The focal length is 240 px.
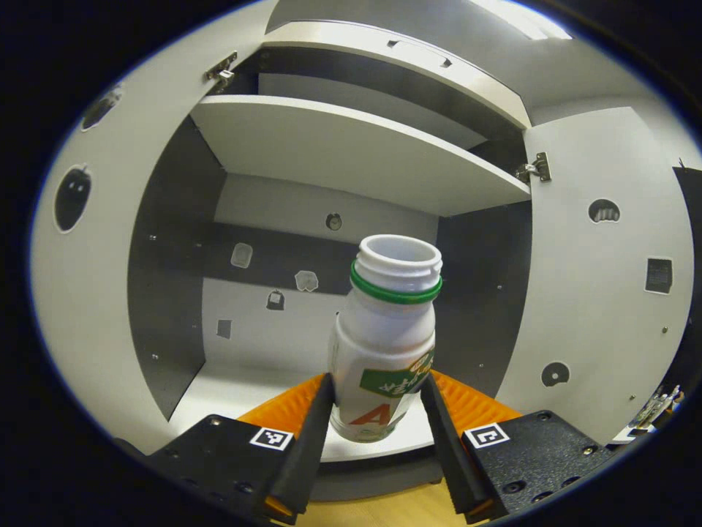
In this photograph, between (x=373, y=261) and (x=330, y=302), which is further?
(x=330, y=302)

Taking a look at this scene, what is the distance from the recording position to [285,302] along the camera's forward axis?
432 millimetres

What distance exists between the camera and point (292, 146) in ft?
0.92

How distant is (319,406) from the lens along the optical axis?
98 mm

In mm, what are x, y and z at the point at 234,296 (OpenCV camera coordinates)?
(-225, 69, 405)

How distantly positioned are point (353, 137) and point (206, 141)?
0.714 feet

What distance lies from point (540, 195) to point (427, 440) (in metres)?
0.44

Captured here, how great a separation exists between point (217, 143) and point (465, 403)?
16.60 inches

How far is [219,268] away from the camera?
1.288 feet

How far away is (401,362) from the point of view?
0.09 m

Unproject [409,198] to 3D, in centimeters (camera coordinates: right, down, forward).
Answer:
(11.1, -14.2, 42.4)

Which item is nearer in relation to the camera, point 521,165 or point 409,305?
point 409,305

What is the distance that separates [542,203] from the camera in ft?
0.80

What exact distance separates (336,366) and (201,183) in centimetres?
35.3

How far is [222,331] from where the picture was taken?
1.320ft

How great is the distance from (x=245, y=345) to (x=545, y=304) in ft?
1.72

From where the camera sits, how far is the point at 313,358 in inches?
17.84

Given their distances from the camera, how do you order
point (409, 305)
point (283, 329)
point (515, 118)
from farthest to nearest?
1. point (283, 329)
2. point (515, 118)
3. point (409, 305)

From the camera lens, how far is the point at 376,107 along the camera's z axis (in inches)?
13.27

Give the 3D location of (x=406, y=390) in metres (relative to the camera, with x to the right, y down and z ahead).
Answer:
(0.026, 0.071, 0.097)

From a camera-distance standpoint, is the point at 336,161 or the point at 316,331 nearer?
the point at 336,161

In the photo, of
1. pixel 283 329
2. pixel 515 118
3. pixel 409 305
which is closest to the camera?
pixel 409 305

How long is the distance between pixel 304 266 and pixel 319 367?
249mm
